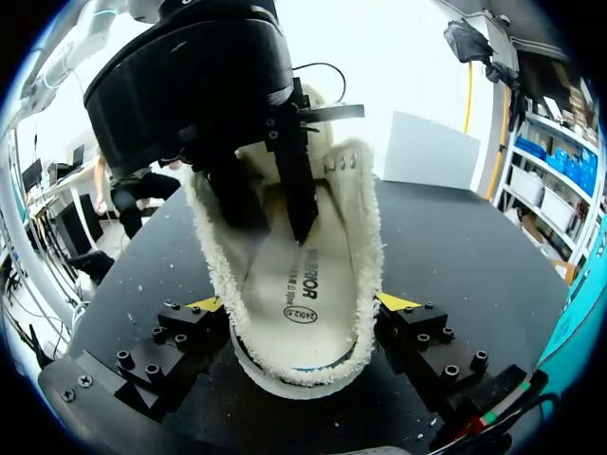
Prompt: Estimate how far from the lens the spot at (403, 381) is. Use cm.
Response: 8.1 centimeters.

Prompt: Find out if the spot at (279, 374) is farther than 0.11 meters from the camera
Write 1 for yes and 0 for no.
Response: 0

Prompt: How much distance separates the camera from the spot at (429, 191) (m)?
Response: 0.342 meters.

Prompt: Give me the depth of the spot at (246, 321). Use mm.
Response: 77 millimeters.

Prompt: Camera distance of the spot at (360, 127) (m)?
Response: 0.438 meters.

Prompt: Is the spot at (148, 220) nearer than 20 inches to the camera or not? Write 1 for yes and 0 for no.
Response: 1

